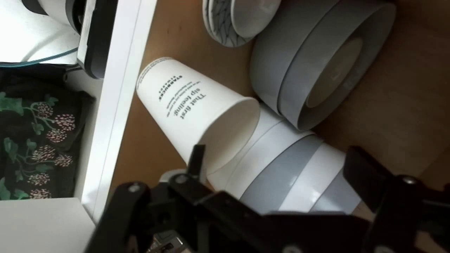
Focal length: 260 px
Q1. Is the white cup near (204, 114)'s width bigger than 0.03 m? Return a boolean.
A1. True

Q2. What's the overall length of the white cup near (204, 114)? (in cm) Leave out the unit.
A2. 11.0

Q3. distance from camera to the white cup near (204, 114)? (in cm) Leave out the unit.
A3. 18.2

